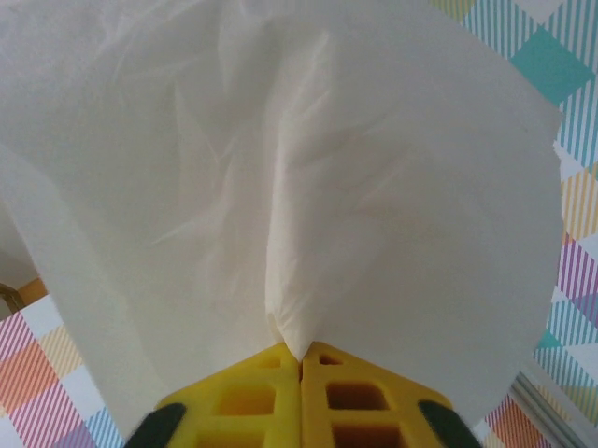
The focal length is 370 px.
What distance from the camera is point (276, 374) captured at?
0.238 feet

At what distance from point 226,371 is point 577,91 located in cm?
56.0

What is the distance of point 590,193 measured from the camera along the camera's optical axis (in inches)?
19.74

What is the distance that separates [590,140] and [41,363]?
932 millimetres

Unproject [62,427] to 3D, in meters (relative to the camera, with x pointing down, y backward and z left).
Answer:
(0.348, -0.627, 0.401)

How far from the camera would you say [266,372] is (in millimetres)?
73

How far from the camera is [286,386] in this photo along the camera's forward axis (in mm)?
68

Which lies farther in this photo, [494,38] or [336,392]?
[494,38]

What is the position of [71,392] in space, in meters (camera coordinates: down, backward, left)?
(0.299, -0.649, 0.398)

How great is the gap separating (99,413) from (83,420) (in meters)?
0.03

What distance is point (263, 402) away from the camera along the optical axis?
72mm

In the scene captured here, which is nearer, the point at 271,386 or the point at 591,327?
the point at 271,386

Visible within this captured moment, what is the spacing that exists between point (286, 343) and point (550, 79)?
549mm

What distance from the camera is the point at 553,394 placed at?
758 millimetres

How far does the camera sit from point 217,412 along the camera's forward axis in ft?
0.20

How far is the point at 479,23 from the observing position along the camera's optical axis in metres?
0.50

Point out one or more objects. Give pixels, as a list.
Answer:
- napkin [280,168]

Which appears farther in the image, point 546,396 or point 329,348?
point 546,396
